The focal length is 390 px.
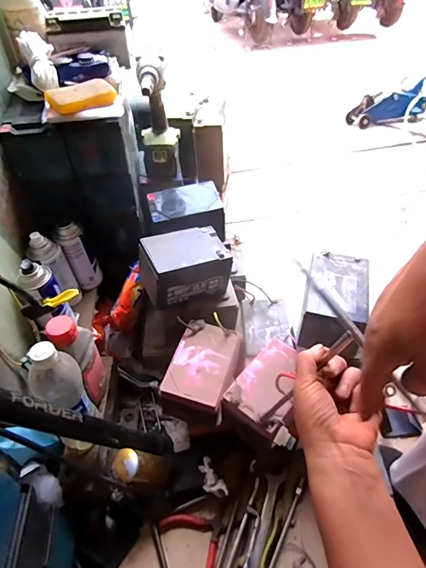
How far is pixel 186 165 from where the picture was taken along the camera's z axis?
1.089m

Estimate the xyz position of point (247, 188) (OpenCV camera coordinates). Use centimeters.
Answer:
(13.0, -36.3, 149.4)

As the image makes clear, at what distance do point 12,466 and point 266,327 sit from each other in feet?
1.711

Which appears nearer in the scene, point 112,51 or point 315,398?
point 315,398

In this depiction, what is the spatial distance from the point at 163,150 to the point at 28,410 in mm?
585

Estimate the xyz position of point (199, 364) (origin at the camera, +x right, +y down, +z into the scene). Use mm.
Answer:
(-22, 134, 657)

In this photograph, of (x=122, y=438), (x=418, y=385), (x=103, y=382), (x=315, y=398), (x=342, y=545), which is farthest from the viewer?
(x=103, y=382)

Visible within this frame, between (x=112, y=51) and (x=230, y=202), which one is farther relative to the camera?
(x=230, y=202)

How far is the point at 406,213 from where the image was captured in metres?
1.235

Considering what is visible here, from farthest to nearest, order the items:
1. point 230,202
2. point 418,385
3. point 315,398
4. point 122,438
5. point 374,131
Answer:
point 374,131
point 230,202
point 122,438
point 315,398
point 418,385

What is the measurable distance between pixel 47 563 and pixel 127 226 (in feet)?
1.882

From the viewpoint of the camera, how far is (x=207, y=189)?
835 mm

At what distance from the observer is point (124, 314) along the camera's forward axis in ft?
2.508

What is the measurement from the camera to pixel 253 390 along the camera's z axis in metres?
0.623

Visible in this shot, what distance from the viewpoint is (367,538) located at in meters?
0.310

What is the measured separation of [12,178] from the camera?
0.679 metres

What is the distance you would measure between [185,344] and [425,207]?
0.976 metres

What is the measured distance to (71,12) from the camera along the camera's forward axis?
769mm

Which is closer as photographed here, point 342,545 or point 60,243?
point 342,545

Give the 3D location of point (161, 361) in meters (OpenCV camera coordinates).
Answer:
(-0.108, 0.163, 0.828)

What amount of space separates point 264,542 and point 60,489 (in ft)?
1.085

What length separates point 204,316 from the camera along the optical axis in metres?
0.761

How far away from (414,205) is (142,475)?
1143 mm
